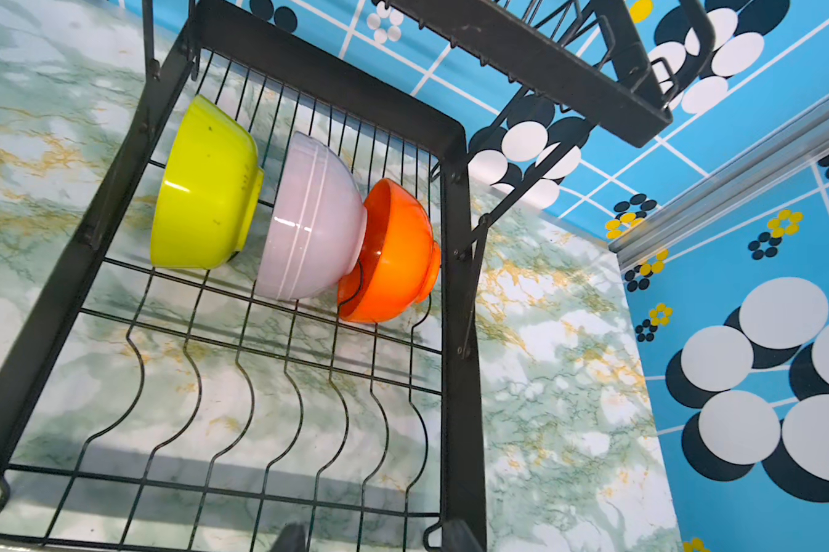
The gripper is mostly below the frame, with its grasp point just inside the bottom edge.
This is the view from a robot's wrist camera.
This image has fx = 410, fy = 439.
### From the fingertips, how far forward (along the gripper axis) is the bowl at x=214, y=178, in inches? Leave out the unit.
7.7

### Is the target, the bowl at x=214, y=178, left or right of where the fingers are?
left

